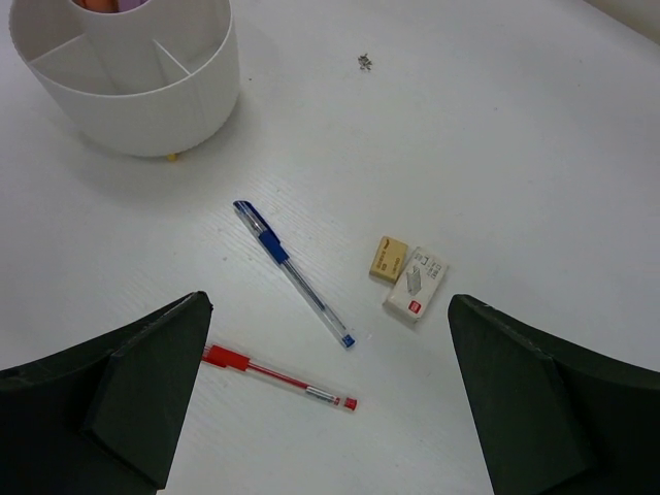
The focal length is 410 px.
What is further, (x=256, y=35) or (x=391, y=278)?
(x=256, y=35)

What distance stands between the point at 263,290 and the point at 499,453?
234 millimetres

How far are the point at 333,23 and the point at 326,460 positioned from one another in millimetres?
407

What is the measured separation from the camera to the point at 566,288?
1.127 feet

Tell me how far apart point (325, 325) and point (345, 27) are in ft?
1.014

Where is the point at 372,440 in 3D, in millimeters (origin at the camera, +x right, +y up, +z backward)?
(33, -139, -288)

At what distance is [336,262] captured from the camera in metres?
0.331

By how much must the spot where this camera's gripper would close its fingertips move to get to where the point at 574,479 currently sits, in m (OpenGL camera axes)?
(0.045, -0.022, 0.076)

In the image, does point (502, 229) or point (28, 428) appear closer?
point (28, 428)

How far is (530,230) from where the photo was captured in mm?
359

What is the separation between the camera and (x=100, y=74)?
294mm

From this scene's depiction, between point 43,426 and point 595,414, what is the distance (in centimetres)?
9.1

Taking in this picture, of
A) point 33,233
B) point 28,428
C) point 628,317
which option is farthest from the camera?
point 628,317

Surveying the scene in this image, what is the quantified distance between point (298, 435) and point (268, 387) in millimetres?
39

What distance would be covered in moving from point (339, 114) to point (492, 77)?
170 mm

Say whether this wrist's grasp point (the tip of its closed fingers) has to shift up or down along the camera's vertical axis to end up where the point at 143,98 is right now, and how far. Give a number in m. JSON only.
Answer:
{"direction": "up", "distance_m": 0.117}

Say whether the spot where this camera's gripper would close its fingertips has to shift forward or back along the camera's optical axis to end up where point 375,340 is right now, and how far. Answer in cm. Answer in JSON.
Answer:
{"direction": "forward", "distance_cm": 16.4}

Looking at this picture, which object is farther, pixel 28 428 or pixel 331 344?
pixel 331 344

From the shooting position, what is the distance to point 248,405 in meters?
0.288

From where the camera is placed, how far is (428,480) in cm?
28.3

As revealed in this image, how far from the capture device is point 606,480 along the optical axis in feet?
0.219

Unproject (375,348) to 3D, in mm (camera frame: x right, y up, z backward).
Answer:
(38, -78, -311)

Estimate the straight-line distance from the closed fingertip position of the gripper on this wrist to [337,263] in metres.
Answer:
0.183

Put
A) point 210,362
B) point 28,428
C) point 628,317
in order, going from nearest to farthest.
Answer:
point 28,428 < point 210,362 < point 628,317

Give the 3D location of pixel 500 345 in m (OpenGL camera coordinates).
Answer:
(0.044, -0.026, -0.103)

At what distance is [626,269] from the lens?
0.355 metres

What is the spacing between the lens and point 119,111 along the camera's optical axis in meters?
0.270
